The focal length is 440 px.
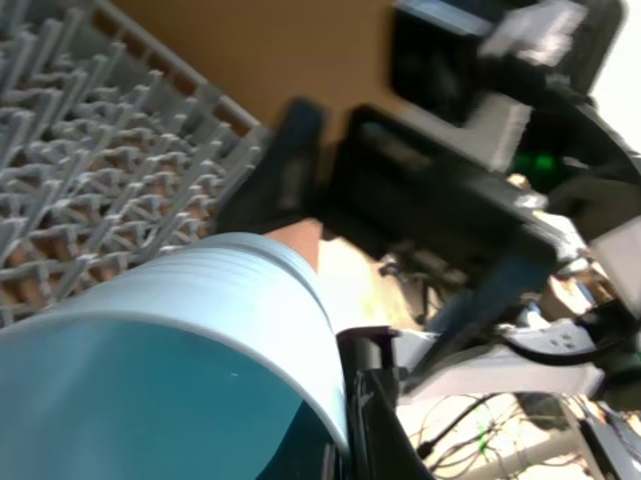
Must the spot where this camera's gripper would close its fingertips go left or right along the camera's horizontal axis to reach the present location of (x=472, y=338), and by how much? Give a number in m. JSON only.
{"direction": "right", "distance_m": 0.051}

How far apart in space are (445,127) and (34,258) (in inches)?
15.55

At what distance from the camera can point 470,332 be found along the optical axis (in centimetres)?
15.3

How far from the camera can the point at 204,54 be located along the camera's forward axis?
2.163ft

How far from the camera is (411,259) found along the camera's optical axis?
0.681ft

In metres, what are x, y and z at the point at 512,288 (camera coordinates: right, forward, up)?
(0.069, 0.151, -0.017)

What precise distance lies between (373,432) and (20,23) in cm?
69.6

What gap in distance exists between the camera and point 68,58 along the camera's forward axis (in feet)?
1.90

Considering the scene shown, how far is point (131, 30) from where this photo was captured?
0.60 meters

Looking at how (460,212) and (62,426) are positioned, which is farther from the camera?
(460,212)

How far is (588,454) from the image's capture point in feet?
3.64

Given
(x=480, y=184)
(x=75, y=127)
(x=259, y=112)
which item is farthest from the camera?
(x=259, y=112)

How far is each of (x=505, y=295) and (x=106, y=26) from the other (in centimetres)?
64.4

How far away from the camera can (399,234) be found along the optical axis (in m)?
0.21

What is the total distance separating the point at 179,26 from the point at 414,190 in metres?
0.58

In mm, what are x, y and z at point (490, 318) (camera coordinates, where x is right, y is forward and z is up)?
(62, 153, -28)

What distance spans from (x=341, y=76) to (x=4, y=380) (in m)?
0.65

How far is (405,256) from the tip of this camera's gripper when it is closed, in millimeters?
123

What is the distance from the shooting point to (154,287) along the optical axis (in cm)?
6.9

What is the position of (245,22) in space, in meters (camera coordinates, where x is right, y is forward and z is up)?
(-0.108, 0.634, 0.316)

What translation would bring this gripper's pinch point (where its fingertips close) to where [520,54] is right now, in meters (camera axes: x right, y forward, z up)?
(0.062, 0.047, 0.097)

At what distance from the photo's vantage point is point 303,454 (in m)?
0.06

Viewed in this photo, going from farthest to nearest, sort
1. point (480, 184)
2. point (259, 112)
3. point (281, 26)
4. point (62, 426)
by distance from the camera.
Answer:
1. point (259, 112)
2. point (281, 26)
3. point (480, 184)
4. point (62, 426)

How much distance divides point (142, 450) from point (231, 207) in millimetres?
95

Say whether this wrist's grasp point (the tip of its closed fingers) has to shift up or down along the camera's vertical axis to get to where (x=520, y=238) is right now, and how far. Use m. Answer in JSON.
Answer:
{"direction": "up", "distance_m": 0.035}

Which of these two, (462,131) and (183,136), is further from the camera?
(183,136)

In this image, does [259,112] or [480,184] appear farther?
[259,112]
